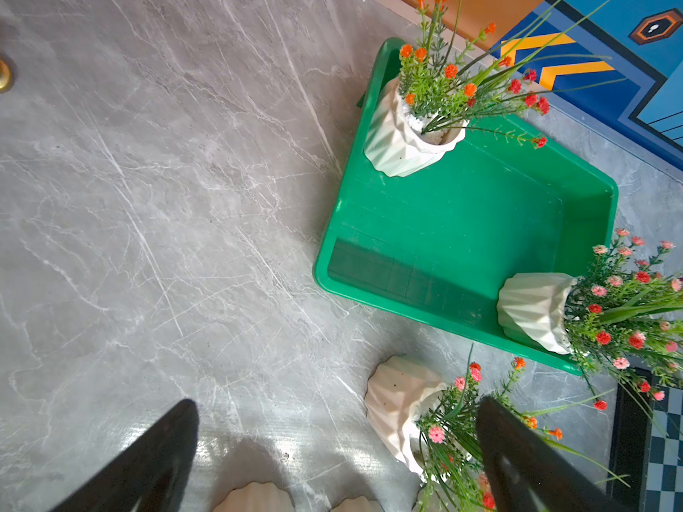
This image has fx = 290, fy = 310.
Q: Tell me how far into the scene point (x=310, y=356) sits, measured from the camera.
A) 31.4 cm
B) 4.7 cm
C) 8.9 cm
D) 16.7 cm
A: A
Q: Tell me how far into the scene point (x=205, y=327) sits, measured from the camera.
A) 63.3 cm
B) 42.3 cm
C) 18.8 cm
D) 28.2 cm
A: D
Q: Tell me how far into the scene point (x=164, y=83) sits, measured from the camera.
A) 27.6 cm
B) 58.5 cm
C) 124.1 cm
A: A
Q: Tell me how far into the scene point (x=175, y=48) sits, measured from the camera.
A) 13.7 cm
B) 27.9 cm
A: B
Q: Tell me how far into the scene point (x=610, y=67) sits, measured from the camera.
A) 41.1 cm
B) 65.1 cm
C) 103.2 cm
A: A
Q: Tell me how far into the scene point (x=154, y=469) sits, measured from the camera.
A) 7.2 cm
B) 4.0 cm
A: A
